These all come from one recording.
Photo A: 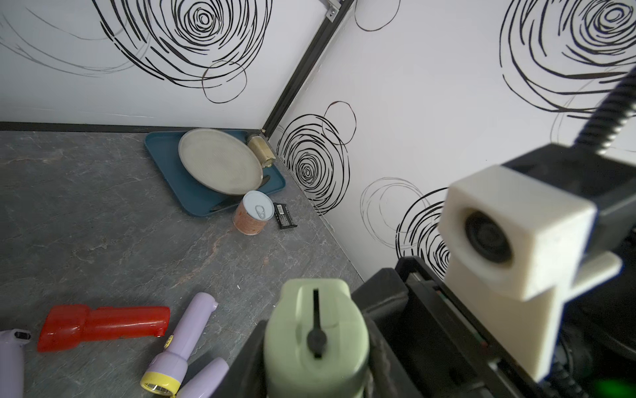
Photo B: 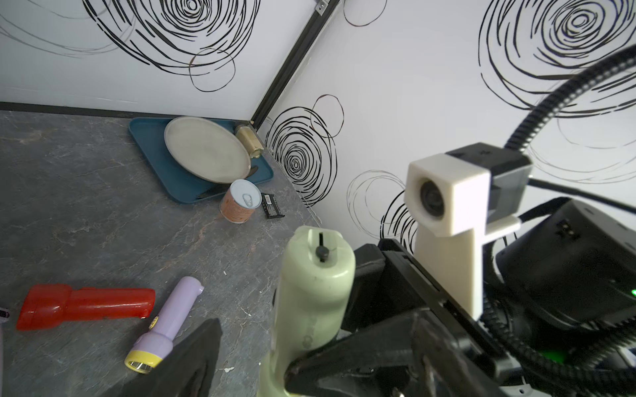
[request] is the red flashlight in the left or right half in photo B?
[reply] left
